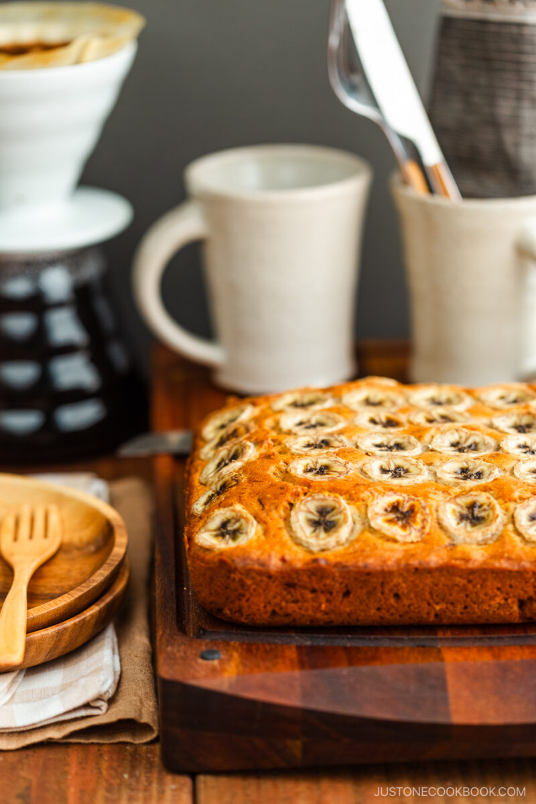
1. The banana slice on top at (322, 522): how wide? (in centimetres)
Roughly 2.6 centimetres.
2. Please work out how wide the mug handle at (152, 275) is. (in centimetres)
Roughly 4.3 centimetres.
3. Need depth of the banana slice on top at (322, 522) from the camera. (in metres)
Roughly 0.500 metres.
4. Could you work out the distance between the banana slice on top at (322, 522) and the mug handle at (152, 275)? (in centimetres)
Roughly 21.6 centimetres.
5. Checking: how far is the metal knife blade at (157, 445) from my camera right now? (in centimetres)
Roughly 63.0 centimetres.
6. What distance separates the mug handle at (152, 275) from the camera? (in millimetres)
Roughly 671 millimetres.
